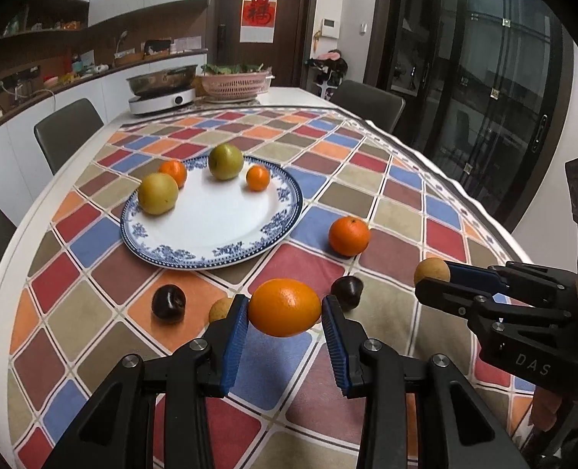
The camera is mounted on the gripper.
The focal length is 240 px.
Report the depth value at pixel (280, 308). 10.7 cm
How far off is pixel (335, 208) from whoever took this picture? 28.5 cm
How far is pixel (152, 234) to pixel (280, 308)? 17.7 cm
At what distance from the camera does pixel (461, 179) appear? 109.8 cm
Is pixel (250, 97) set back farther from the camera than pixel (368, 290)? (Y/N) Y
Any idea how far pixel (250, 97) is from pixel (335, 208)? 63.3 cm
Pixel (152, 234) — depth? 21.3 cm
Measure how far pixel (368, 290) and pixel (461, 179) are from each other. 137.1 cm
